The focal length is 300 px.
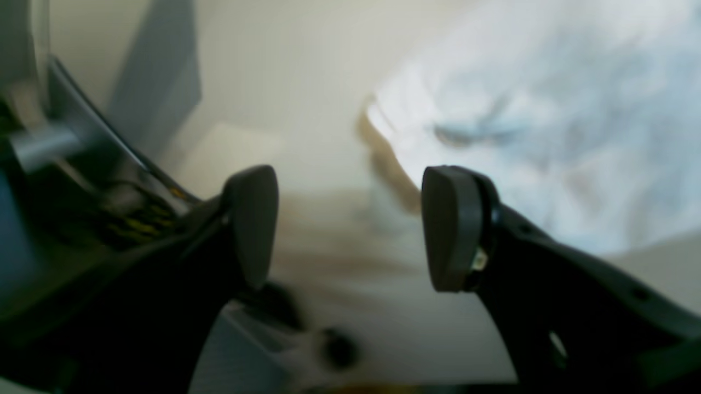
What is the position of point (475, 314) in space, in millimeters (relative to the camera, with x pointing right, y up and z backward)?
(126, -121, -315)

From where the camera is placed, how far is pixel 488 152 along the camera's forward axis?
0.20 metres

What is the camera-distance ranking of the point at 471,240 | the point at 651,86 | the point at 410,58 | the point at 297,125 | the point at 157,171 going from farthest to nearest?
the point at 157,171 > the point at 297,125 > the point at 410,58 > the point at 651,86 > the point at 471,240

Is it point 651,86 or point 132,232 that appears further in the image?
point 132,232

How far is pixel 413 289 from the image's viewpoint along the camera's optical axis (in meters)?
0.34

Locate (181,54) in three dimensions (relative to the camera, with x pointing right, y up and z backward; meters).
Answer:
(-0.176, 0.146, -0.296)

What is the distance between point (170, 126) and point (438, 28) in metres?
0.35

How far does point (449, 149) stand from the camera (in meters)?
0.22

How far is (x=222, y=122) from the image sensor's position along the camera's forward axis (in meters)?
0.32

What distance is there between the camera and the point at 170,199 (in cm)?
48.2

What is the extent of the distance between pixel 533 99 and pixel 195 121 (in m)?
0.34

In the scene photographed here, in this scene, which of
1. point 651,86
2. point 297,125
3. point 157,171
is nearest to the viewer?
point 651,86

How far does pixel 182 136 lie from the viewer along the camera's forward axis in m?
0.38

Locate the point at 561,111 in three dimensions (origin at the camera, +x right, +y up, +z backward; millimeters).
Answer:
(116, 50, -167)

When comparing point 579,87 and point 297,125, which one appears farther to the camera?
point 297,125

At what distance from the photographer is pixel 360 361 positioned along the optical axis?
524 mm

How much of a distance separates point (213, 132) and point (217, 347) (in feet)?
3.02

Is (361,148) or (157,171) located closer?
(361,148)

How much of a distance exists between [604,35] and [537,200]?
0.10 meters

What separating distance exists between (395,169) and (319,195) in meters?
0.10

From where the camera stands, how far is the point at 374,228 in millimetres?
308

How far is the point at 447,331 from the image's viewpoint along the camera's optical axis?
355mm

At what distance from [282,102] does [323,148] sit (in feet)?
0.18
